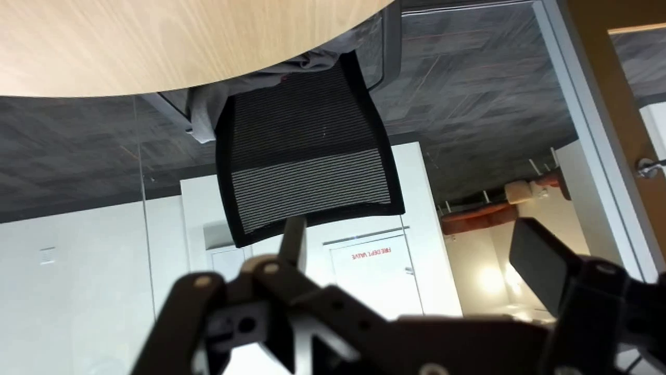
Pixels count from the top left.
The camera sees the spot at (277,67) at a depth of 100.7 cm.
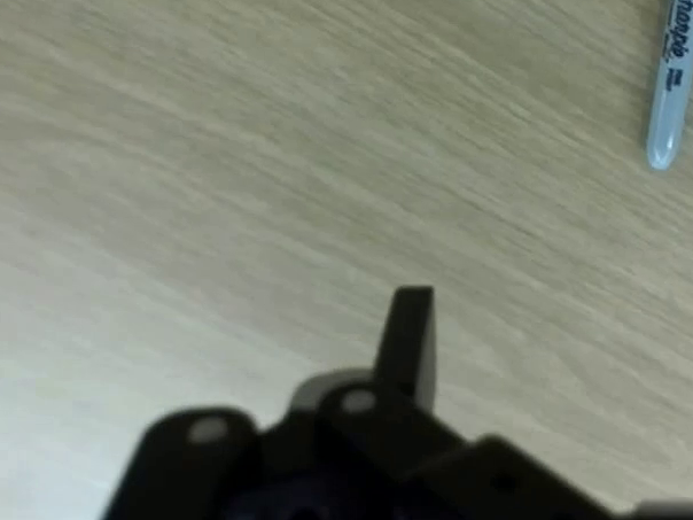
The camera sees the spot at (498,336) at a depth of 33.4 cm.
